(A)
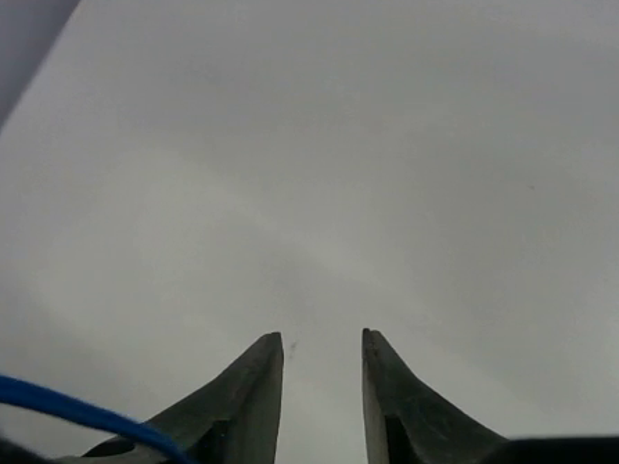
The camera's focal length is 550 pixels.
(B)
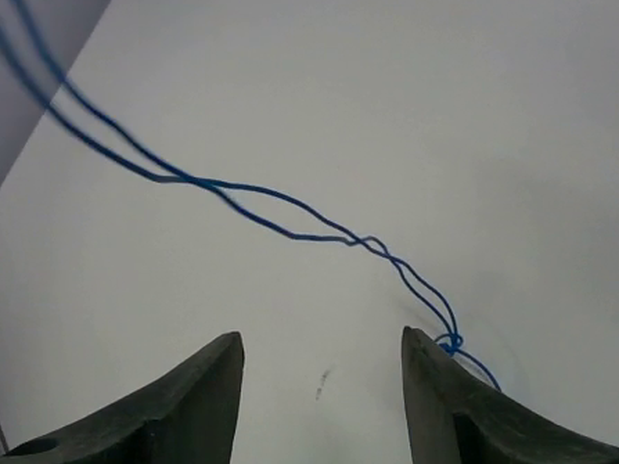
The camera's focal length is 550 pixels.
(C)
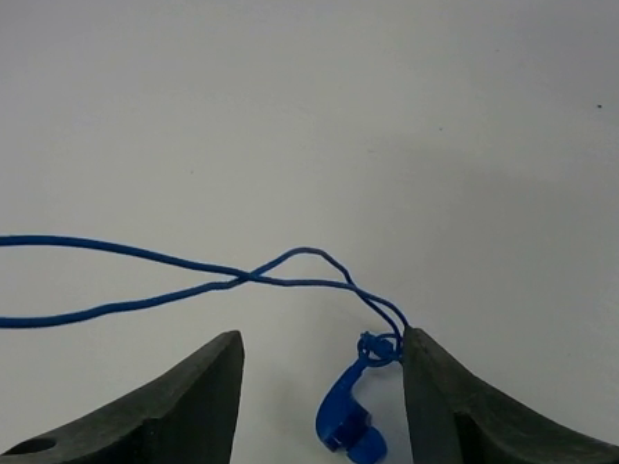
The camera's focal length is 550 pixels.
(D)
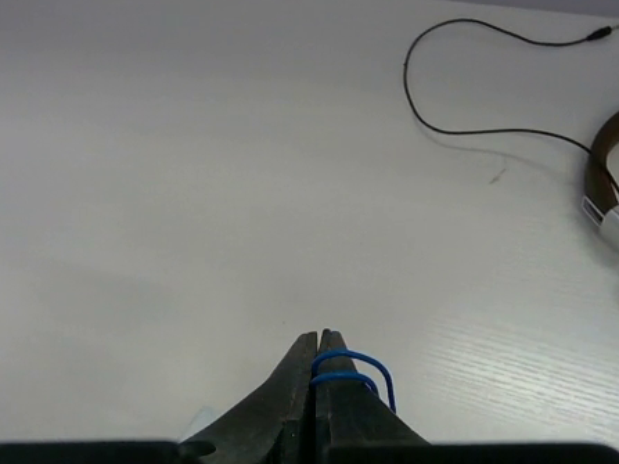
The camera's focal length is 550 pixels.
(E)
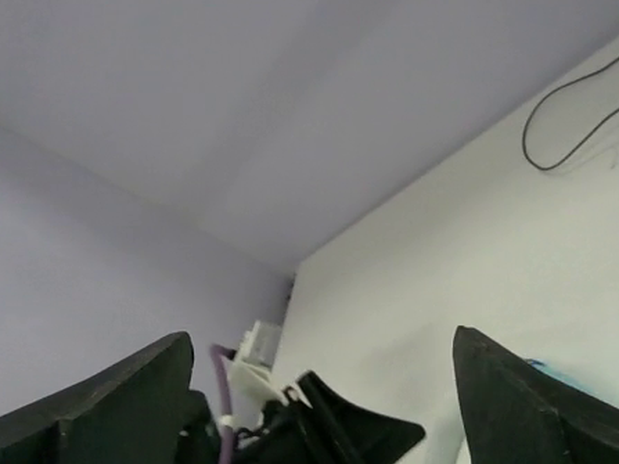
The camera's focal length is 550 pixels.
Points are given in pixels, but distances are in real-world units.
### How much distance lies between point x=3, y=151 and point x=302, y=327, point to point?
0.580 metres

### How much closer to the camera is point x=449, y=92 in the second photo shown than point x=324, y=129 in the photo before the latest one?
0.260 metres

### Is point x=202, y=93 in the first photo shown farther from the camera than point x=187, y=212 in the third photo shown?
Yes

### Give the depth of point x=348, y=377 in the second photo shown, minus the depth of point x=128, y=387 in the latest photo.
0.120 metres

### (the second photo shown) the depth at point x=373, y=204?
0.252 metres

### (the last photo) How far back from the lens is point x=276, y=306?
1.110 metres

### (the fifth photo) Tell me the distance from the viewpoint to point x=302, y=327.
0.936 metres

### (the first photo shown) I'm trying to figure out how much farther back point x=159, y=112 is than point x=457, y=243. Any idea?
0.162 metres

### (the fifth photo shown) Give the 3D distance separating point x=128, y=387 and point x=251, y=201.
0.882 metres

